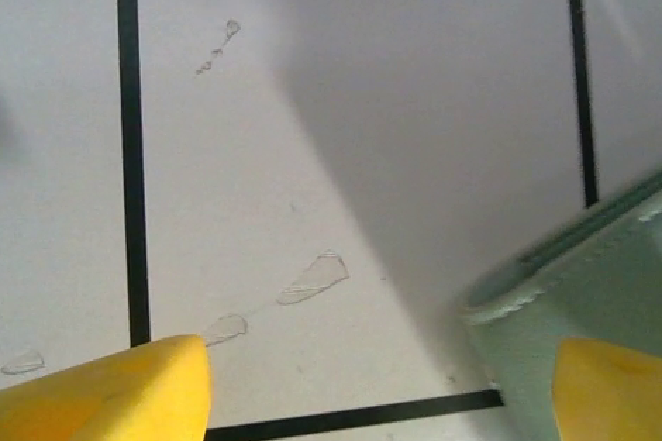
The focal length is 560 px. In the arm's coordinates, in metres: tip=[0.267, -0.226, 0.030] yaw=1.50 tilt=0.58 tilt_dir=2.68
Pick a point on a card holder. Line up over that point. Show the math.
Card holder: pixel (657, 271)
Going straight down, the gripper lands at: (352, 332)
Offset right in the image ≈ 0.065 m
Offset up in the image ≈ 0.012 m
Image right, in the arm's axes = (cos(yaw), sin(yaw)) = (cos(1.50), sin(1.50)) = (0.071, 0.997)
Image up, in the arm's axes = (-sin(yaw), cos(yaw)) = (-0.997, 0.071)
Move = offset right × image right + offset up × image up = 0.065 × (0.071, 0.997) + 0.012 × (-0.997, 0.071) = (-0.007, 0.066) m
Goal = tip + move = (0.267, -0.226) + (-0.007, 0.066) = (0.260, -0.160) m
Distance to move = √((-0.007)² + 0.066²) = 0.066 m
Lined up already (within 0.02 m)? 0.066 ≥ 0.02, so no
